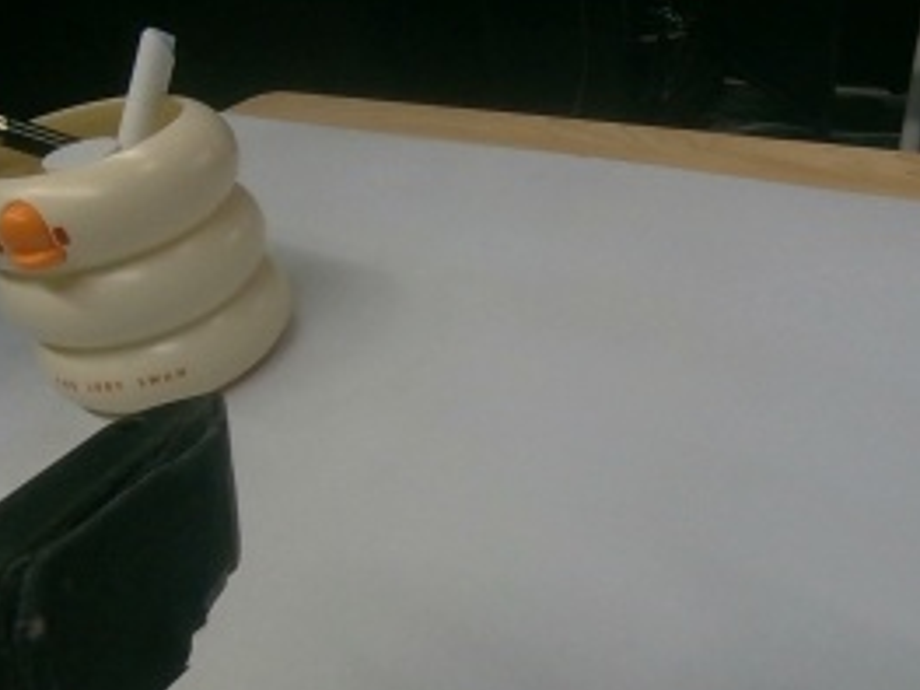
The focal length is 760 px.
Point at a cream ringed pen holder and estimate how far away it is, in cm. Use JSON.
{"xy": [138, 281], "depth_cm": 26.3}
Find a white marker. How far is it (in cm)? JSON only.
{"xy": [155, 50], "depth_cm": 27.0}
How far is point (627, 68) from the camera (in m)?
1.658
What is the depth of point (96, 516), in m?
0.062
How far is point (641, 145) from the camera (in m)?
0.492
